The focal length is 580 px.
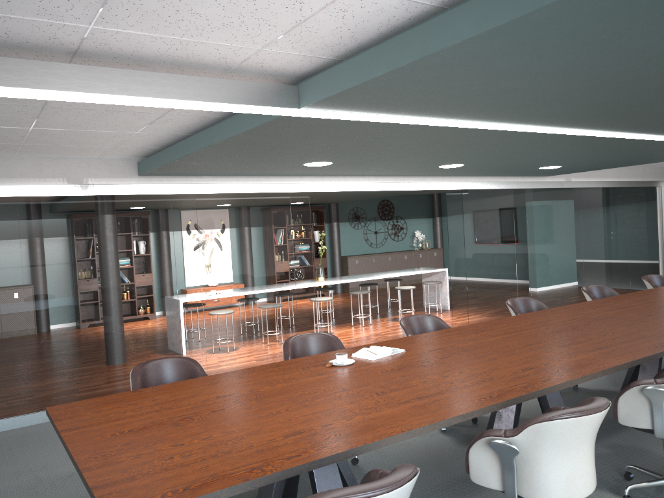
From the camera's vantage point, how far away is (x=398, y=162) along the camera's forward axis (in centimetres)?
522

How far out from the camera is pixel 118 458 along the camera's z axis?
201 cm

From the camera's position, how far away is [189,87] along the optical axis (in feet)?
7.86

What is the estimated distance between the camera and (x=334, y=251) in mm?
13109

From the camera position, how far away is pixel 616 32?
1818mm

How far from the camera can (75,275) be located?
493 cm

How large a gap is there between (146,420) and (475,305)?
5.81 metres

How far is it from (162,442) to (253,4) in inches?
62.2

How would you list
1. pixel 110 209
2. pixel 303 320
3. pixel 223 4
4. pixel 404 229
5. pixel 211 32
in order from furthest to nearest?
pixel 404 229 > pixel 303 320 > pixel 110 209 > pixel 211 32 > pixel 223 4

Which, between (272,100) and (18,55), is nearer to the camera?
(18,55)

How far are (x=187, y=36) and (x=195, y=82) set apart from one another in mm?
331

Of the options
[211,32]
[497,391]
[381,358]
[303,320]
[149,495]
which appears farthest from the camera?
[303,320]

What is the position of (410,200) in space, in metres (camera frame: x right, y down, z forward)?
(1.99, -1.24, 14.61)

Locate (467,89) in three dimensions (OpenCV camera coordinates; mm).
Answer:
(590, -691, 2496)

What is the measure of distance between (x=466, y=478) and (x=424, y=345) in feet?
2.58

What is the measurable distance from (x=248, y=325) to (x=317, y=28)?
13.5 ft

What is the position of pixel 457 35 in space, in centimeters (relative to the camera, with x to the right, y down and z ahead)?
(40, -68, 183)

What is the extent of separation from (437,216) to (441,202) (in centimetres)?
42

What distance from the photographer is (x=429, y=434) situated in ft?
13.1

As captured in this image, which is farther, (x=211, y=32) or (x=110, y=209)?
(x=110, y=209)

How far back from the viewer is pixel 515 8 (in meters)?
1.64

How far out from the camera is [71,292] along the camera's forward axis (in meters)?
4.90

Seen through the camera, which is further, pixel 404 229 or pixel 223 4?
pixel 404 229
